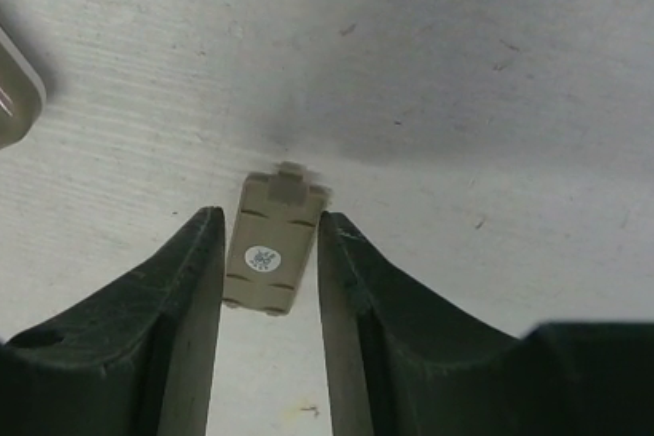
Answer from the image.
In the gripper's forward direction, the gap from the tips to the grey-tan battery cover at (281, 206) measures 0.018 m.
The left/right displacement of the grey-tan battery cover at (281, 206) relative to the tool tip is 0.003 m to the right.
